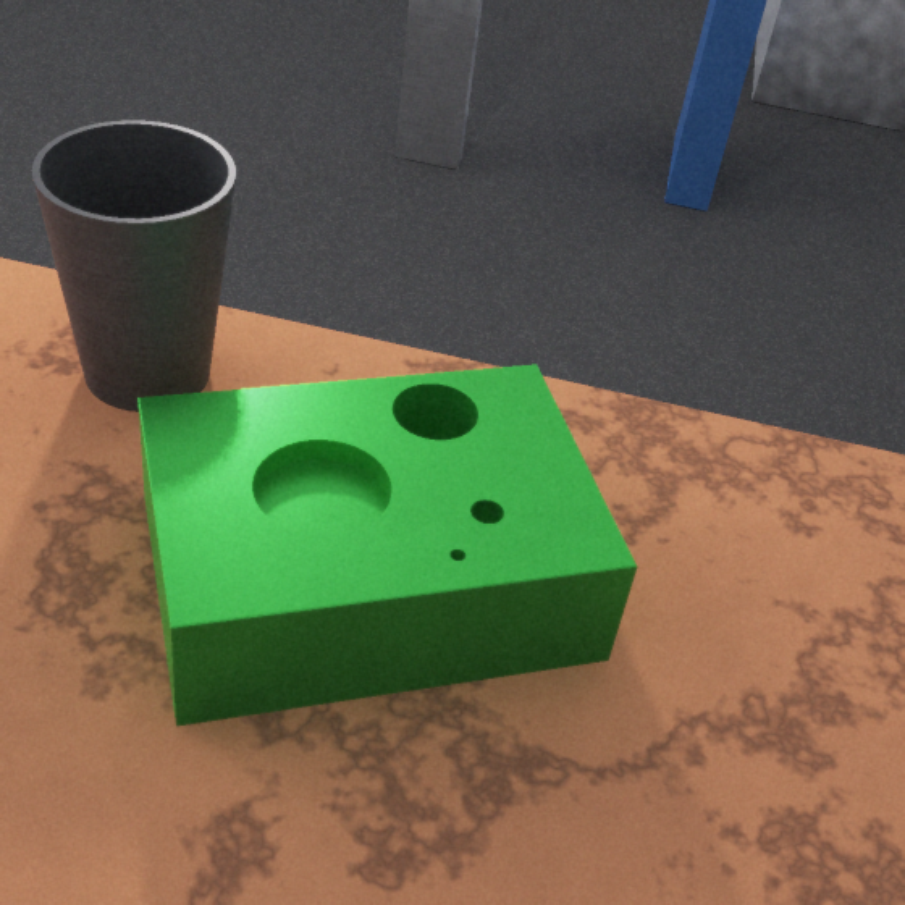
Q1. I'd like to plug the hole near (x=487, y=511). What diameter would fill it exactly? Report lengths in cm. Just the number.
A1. 1.3

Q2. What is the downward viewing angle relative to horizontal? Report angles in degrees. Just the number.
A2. 42

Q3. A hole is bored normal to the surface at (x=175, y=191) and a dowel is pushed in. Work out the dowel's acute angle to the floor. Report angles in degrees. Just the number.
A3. 7

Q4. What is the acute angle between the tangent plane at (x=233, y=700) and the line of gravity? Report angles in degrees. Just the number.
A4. 0

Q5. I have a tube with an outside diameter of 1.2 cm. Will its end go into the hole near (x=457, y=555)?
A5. no

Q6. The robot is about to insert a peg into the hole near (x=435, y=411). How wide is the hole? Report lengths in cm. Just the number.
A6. 3.5

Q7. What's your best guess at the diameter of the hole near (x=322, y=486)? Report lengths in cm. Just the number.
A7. 5.1

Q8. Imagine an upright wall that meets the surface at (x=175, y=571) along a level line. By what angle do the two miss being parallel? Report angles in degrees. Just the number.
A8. 90

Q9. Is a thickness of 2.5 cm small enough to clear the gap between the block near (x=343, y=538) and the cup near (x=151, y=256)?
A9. yes

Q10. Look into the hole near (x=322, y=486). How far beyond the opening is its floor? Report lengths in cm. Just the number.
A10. 1.1

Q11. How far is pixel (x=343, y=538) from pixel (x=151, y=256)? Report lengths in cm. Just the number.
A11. 14.5

